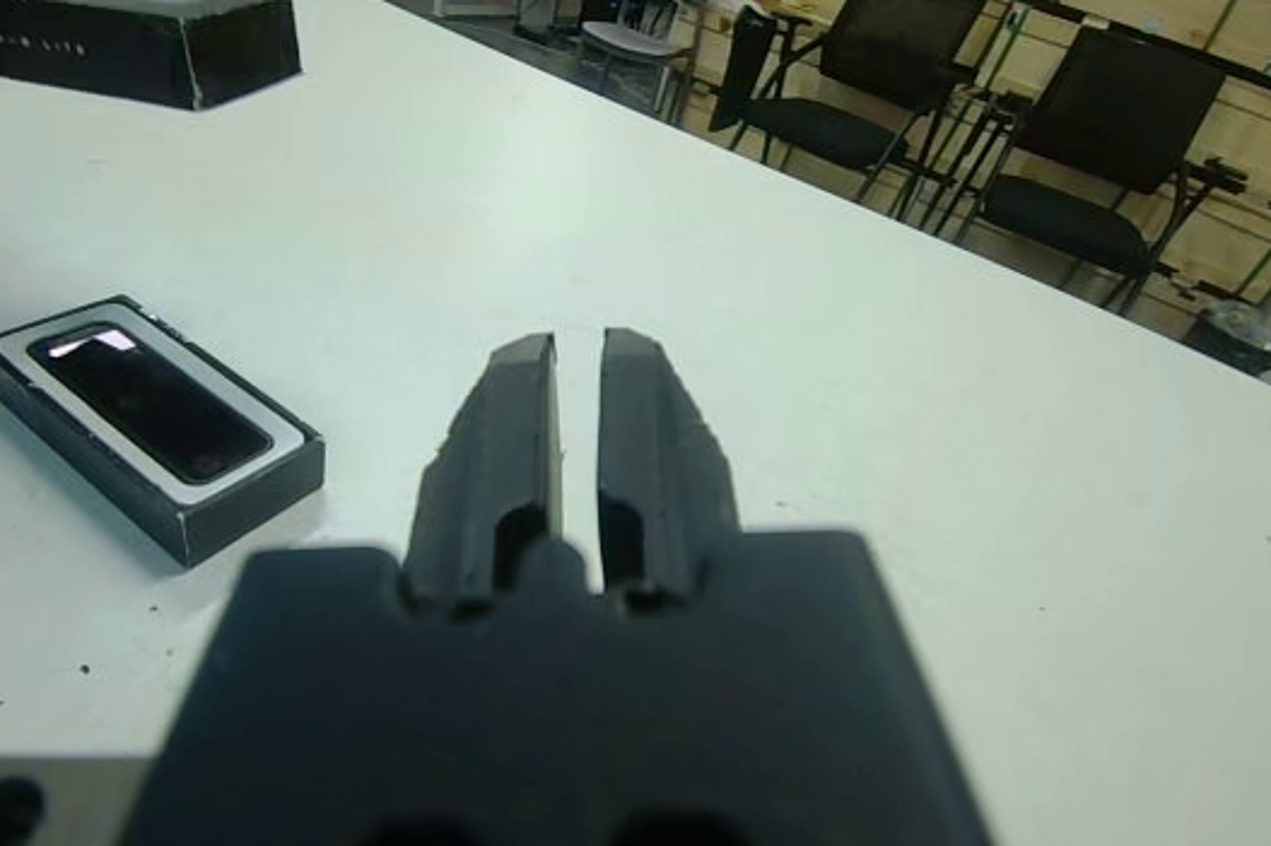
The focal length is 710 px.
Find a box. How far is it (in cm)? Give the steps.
Position in the image: (194, 512)
Opposite edges: (91, 480), (206, 353)
Apparent size = √((206 − 91)² + (480 − 353)²) = 171 px
Physical size ≈ 5.1 cm
Depth = focal length × physical size / apparent size = 710 × 5.1 / 171 = 21.2 cm
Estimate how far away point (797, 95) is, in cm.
247.7
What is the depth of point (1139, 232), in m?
1.836
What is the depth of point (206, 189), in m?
0.379
